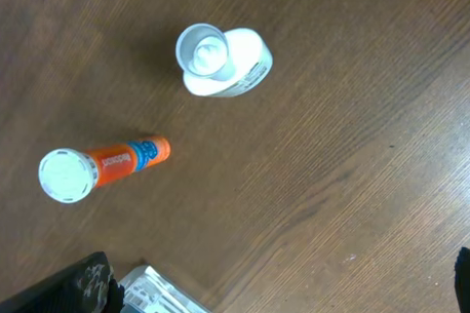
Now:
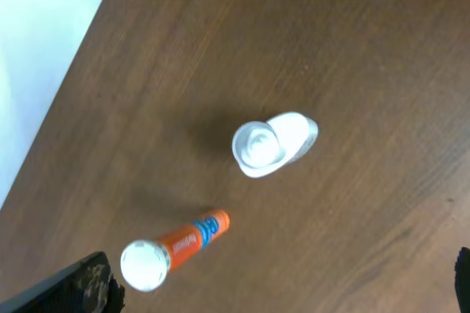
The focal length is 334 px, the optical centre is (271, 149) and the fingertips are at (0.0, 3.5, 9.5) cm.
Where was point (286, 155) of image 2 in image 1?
[235, 75]
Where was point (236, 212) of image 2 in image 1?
[178, 142]
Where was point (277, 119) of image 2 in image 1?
[231, 32]
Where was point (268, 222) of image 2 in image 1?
[211, 154]
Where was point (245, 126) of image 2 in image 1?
[193, 27]
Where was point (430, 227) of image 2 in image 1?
[369, 170]
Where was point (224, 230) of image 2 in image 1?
[163, 158]
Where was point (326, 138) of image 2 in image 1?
[280, 71]
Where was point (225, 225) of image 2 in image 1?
[165, 153]
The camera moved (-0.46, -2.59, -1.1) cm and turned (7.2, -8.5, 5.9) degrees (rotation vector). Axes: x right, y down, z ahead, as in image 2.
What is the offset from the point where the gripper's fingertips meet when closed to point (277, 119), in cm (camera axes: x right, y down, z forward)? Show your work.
Match in image 1: (231, 32)
Lens distortion: small
Corrected for the turn = (231, 32) rotated by (-7.2, 8.5, -5.9) degrees = (272, 80)
Parallax in y = 80 - 119 = -39 px
Pixels from centre = 80 - 149 = -69 px
Depth = (focal length * move down - pixels from centre * move ahead) / parallax = (334 * (-2.59) - (-69) * (-1.1)) / (-39) = (-865.06 - 75.9) / (-39) = -940.96 / (-39) = 24.1 cm
Right of the camera = (x - centre x) * depth / focal length = (277 - 271) * 24.1 / 334 = 0.4 cm
Down from the camera = (y - centre y) * depth / focal length = (119 - 149) * 24.1 / 334 = -2.2 cm
From the fingertips = (right, down, depth) - fingertips = (0.4, -2.2, 24.1) - (0.0, 3.5, 9.5) = (0.4, -5.7, 14.6) cm
Would closing now pinch that exact spot? no
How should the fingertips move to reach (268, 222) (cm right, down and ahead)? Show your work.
Match in image 1: (211, 154)
Lens distortion: small
Corrected for the turn = (211, 154) rotated by (-7.2, 8.5, -5.9) degrees = (264, 199)
Parallax in y = 199 - 222 = -23 px
Pixels from centre = 199 - 149 = 50 px
Depth = (focal length * move down - pixels from centre * move ahead) / parallax = (334 * (-2.59) - 50 * (-1.1)) / (-23) = (-865.06 - (-55)) / (-23) = -810.06 / (-23) = 35.2 cm
Right of the camera = (x - centre x) * depth / focal length = (268 - 271) * 35.2 / 334 = -0.3 cm
Down from the camera = (y - centre y) * depth / focal length = (222 - 149) * 35.2 / 334 = 7.7 cm
From the fingertips = (right, down, depth) - fingertips = (-0.3, 7.7, 35.2) - (0.0, 3.5, 9.5) = (-0.3, 4.2, 25.7) cm
Would closing now pinch that exact spot? no
